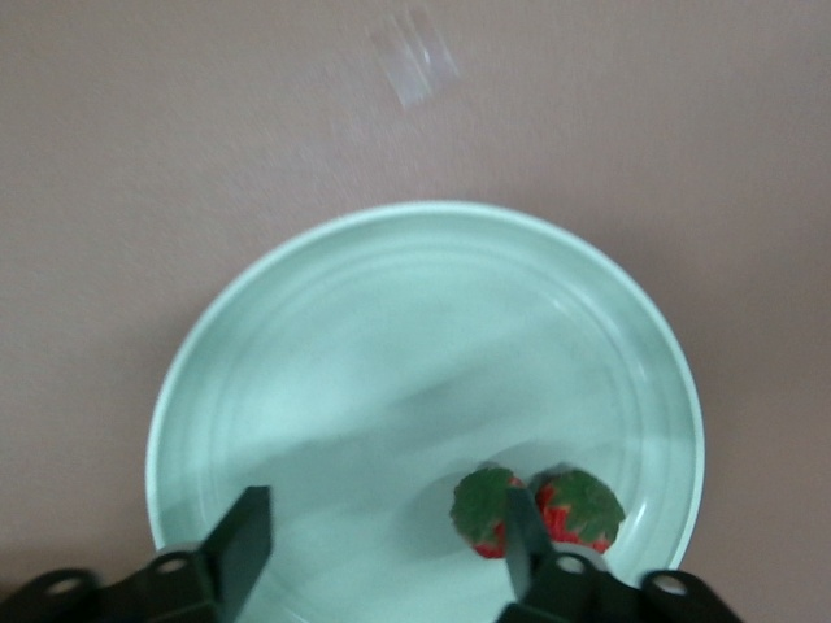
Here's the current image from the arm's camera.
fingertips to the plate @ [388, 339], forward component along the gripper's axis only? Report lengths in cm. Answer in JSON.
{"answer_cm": 3.0}
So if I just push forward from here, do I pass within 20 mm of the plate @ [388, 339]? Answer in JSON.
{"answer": false}
